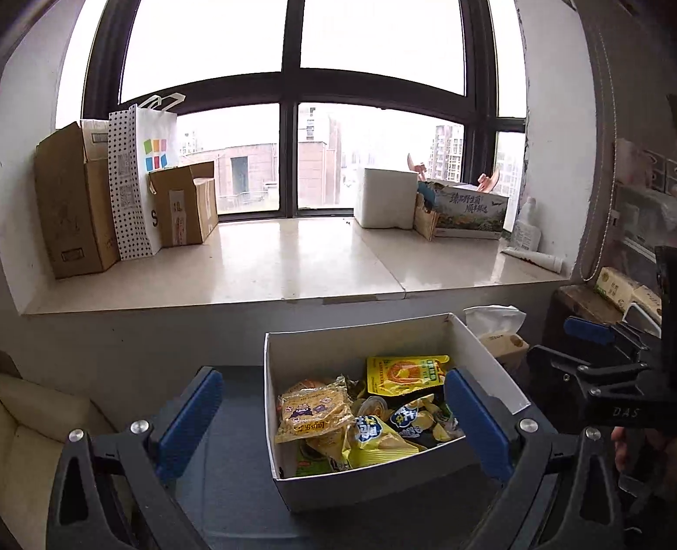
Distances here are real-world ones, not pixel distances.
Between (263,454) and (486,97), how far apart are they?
125.9 cm

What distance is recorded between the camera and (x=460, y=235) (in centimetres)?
76.6

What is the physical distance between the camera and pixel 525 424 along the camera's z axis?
61mm

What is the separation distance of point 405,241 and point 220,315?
19.62 inches

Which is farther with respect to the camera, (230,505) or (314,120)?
(314,120)

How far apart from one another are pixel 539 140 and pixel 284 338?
0.900 metres

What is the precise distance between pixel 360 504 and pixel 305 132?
96.4cm

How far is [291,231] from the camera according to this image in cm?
73.2

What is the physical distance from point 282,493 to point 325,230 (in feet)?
2.169

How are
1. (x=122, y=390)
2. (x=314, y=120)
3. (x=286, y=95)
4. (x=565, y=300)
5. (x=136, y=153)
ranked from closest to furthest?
1. (x=122, y=390)
2. (x=136, y=153)
3. (x=565, y=300)
4. (x=286, y=95)
5. (x=314, y=120)

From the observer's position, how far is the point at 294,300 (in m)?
0.409

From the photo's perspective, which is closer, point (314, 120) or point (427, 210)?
point (427, 210)

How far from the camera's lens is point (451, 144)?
0.918 m

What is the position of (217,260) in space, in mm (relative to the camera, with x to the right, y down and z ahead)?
(-260, -33, 537)

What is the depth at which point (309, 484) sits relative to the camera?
17.4cm

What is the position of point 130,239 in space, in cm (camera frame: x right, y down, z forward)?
(-53.6, -10.1, 53.4)

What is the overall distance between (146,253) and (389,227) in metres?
0.689

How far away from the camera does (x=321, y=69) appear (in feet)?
2.271

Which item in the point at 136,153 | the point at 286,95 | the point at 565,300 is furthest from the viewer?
the point at 286,95

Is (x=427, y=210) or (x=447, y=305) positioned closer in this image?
(x=447, y=305)

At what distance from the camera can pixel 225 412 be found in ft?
1.121

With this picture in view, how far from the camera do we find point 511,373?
406 millimetres

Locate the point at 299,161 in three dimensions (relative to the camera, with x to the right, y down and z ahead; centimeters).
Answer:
(-13.3, -39.0, 85.3)
